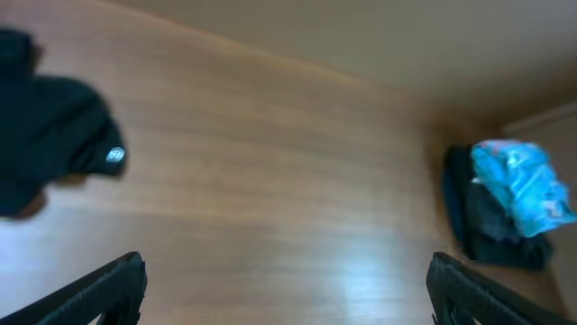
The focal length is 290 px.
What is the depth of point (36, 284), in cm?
35.4
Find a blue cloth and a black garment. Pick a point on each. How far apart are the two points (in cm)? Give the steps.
Blue cloth: at (514, 170), depth ≈ 62.7 cm
Black garment: at (526, 253), depth ≈ 67.2 cm
Offset across the image ≈ 20.4 cm
Depth offset = 67.2 - 62.7 = 4.5 cm
Total distance = sqrt(offset across the image^2 + depth offset^2) = sqrt(20.4^2 + 4.5^2) = 20.9 cm
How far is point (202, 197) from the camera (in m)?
0.474
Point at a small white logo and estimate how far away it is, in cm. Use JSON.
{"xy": [114, 156], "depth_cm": 42.7}
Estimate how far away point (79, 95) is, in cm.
42.6
